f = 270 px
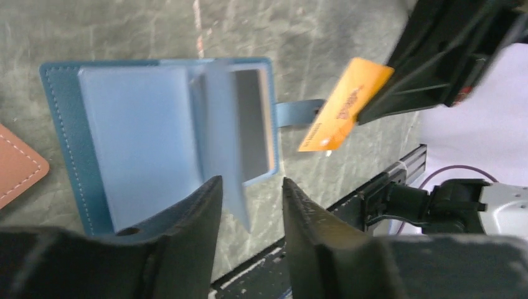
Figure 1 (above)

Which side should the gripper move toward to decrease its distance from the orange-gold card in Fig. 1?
Right
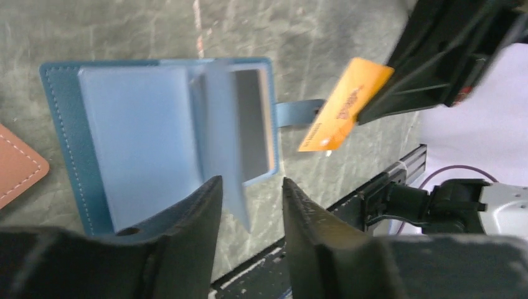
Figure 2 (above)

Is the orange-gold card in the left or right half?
Right
